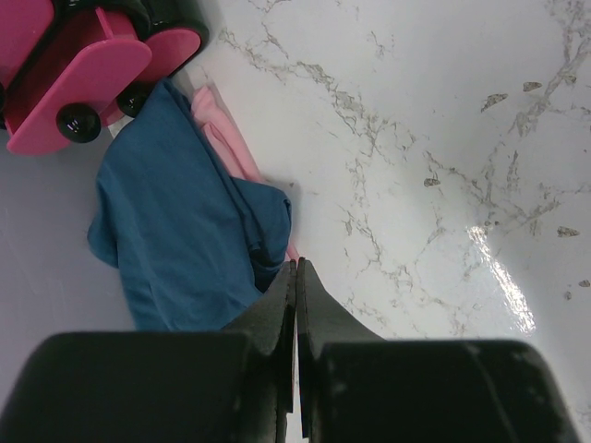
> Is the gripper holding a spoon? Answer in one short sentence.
No, the gripper isn't holding a spoon.
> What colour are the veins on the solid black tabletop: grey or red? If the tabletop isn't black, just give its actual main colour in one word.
White
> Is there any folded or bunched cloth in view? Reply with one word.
Yes
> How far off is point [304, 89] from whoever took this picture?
about 28.3 cm
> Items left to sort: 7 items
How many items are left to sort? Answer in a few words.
7 items
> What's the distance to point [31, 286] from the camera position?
about 34.8 cm
